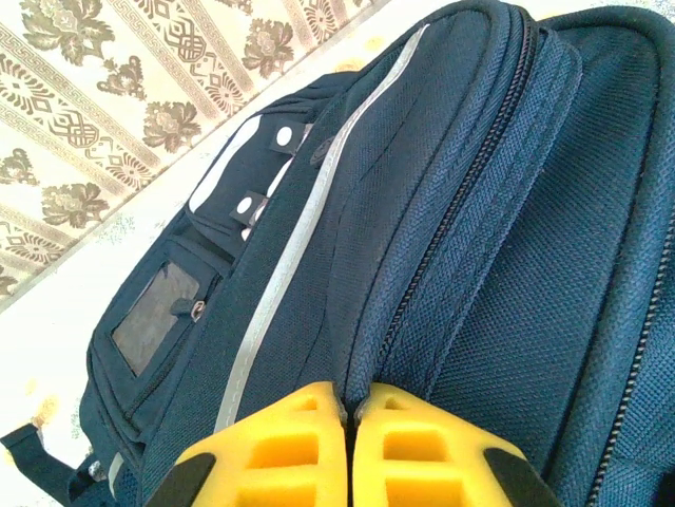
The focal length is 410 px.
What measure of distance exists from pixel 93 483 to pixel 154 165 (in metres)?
0.328

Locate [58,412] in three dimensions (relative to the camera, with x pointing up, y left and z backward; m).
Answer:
(-0.151, 0.270, -0.388)

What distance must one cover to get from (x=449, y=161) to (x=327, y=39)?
1.544 ft

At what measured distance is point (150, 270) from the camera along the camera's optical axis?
1.122ft

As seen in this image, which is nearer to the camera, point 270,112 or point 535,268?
point 535,268

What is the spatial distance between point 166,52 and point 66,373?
33.2 centimetres

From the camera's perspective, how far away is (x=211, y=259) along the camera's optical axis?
320 millimetres

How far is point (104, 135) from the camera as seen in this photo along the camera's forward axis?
1.391 ft

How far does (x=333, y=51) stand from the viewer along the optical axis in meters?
0.466

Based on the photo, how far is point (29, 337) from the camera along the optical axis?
0.435 m

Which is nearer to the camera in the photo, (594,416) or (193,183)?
(594,416)

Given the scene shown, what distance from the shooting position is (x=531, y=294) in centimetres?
9.2

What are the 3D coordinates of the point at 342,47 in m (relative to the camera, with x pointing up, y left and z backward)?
(0.235, -0.001, -0.465)

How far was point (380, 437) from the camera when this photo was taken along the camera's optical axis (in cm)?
6.7

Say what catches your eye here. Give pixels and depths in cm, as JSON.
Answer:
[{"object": "zipper", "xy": [460, 200], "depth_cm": 9.3}]

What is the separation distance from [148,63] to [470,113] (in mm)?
408

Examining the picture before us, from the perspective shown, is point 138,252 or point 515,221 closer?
point 515,221

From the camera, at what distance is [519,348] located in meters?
0.089
